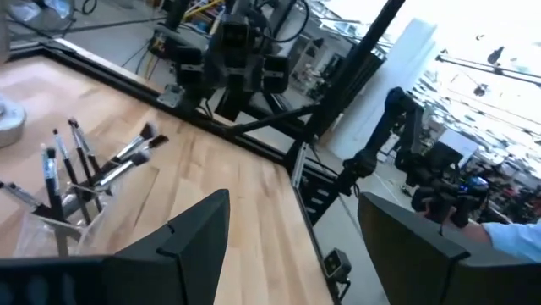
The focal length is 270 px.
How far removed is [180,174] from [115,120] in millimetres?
188

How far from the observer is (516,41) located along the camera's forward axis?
3.827 meters

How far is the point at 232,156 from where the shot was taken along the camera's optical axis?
0.726 meters

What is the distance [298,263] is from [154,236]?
486 millimetres

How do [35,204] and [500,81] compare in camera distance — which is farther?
[500,81]

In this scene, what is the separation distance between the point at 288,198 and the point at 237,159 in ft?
0.550

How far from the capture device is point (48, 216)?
0.860 ft

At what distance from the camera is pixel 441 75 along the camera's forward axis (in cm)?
434.3

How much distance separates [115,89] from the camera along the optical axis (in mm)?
680

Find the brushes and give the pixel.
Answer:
(84, 169)

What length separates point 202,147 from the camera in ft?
2.212

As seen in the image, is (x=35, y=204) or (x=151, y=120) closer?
(x=35, y=204)

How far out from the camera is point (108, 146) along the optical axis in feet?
1.631

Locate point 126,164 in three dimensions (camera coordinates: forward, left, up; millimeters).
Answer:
(364, 196, -12)

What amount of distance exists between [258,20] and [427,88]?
4866mm

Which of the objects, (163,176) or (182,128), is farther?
(182,128)

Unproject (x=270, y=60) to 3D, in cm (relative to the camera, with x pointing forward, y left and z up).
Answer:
(44.3, 0.4, 15.3)

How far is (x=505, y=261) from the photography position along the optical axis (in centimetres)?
5.8
